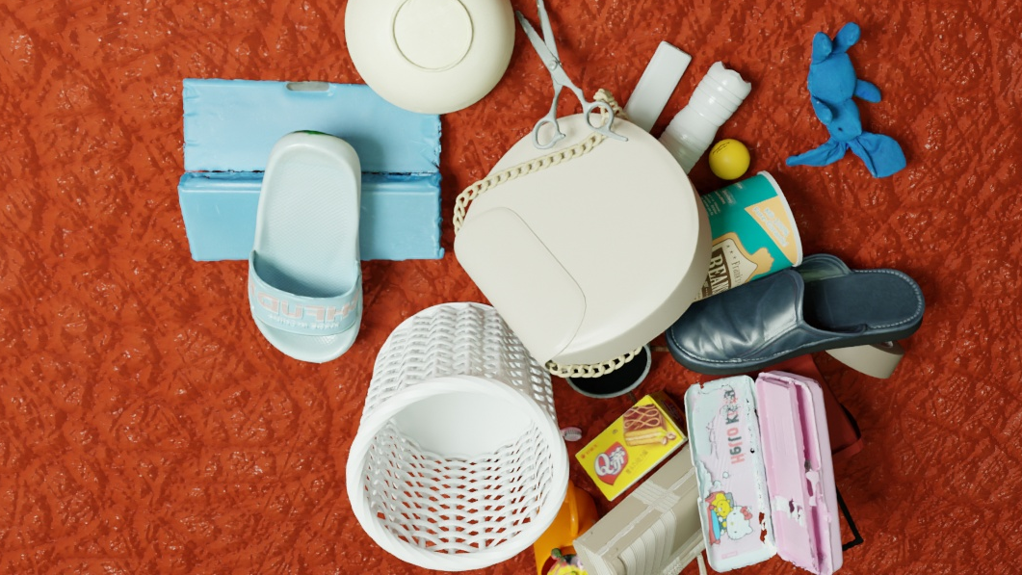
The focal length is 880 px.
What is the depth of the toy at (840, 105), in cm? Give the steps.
Edge pixels: (817, 33), (901, 169)
True size across the view ≈ 15.5 cm
Size in the image = √((901 − 817)² + (169 − 33)²) = 160 px
Distance from the camera = focal length × true size / size in the image = 880 × 15.5 / 160 = 85.2 cm
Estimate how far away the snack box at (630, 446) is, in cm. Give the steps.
Edge pixels: (592, 480), (676, 409)
True size across the view ≈ 11.8 cm
Size in the image = √((676 − 592)² + (480 − 409)²) = 110 px
Distance from the camera = focal length × true size / size in the image = 880 × 11.8 / 110 = 94.4 cm
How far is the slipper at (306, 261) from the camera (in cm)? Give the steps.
Edge pixels: (306, 130), (305, 361)
True size across the view ≈ 20.5 cm
Size in the image = √((306 − 305)² + (361 − 130)²) = 231 px
Distance from the camera = focal length × true size / size in the image = 880 × 20.5 / 231 = 78.1 cm
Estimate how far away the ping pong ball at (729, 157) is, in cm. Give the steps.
Edge pixels: (708, 159), (750, 159)
True size across the view ≈ 4.2 cm
Size in the image = 750 − 708 = 42 px
Distance from the camera = focal length × true size / size in the image = 880 × 4.2 / 42 = 88.0 cm
